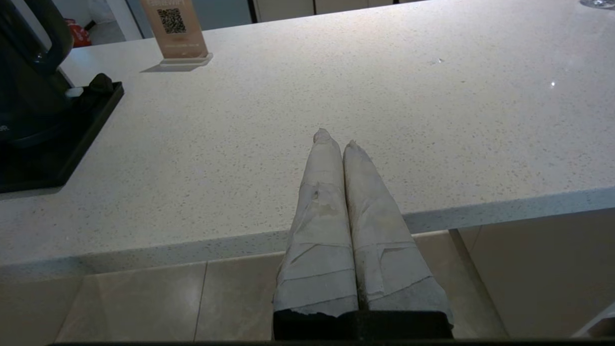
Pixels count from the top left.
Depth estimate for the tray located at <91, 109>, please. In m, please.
0.52 metres

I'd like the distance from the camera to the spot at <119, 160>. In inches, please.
17 inches

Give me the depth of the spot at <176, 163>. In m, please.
0.42 metres

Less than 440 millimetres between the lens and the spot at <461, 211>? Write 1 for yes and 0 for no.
1

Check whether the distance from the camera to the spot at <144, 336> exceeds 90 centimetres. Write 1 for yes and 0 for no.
1

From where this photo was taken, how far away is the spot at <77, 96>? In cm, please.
51 centimetres

